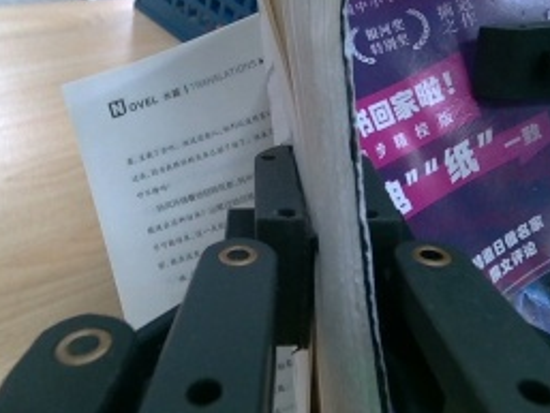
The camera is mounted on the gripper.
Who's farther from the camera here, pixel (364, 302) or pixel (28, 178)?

Pixel (28, 178)

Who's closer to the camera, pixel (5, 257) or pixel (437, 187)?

Pixel (437, 187)

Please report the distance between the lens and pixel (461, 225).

0.155 metres

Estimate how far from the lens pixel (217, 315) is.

0.062 metres

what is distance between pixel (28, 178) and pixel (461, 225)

0.219 metres

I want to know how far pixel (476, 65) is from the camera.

0.158 metres

